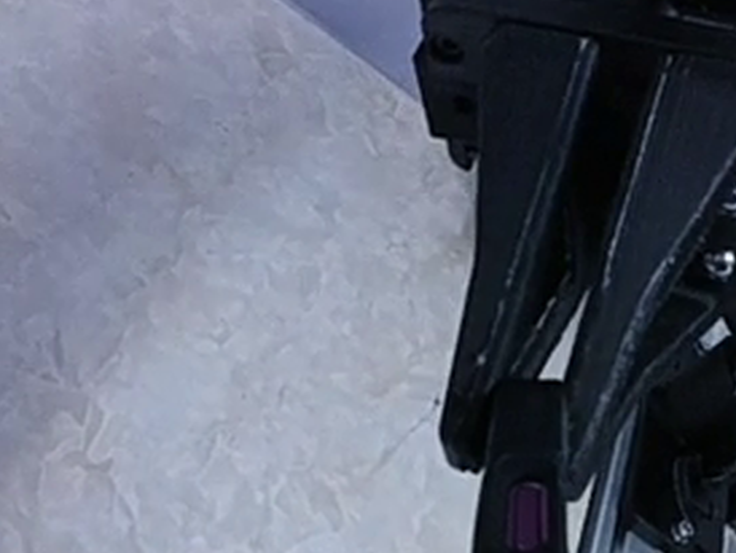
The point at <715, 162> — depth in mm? It's roughly 151 millimetres from the lens.
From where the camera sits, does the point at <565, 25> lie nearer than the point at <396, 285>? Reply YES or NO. YES.
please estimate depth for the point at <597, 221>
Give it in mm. Somewhere near 171 millimetres.
